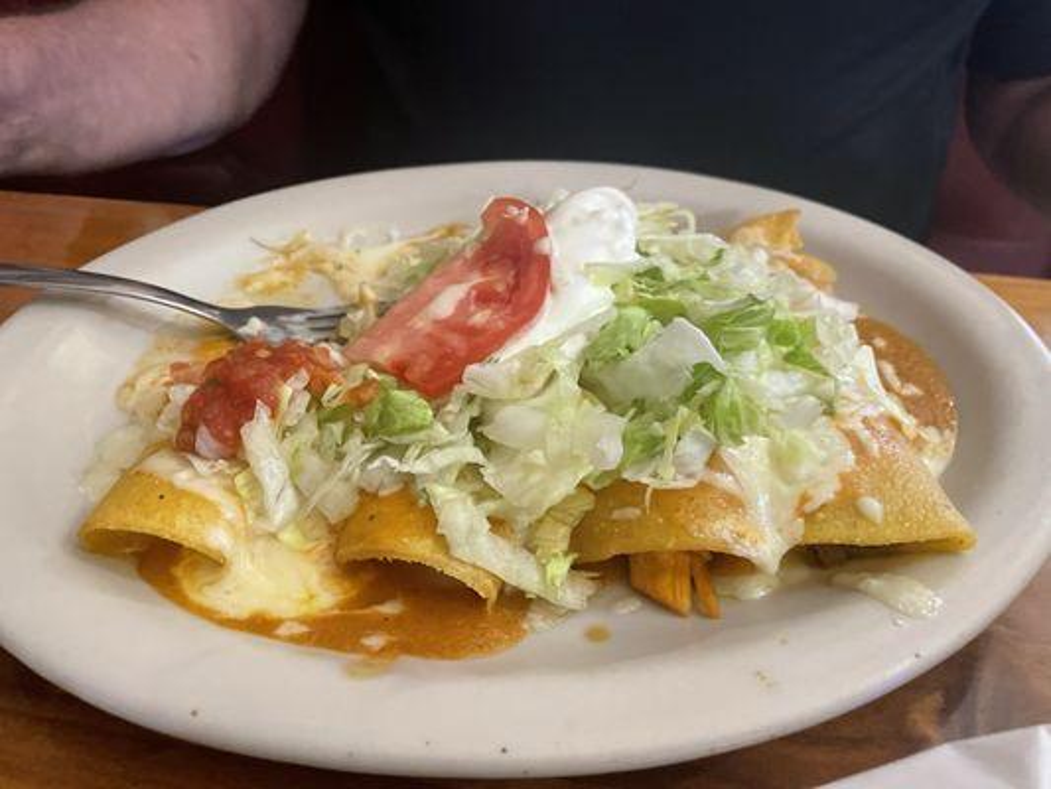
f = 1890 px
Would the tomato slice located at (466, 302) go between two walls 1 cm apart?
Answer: No
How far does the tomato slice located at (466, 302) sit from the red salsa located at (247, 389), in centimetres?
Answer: The direct distance between the red salsa located at (247, 389) and the tomato slice located at (466, 302) works out to 6.7 cm.
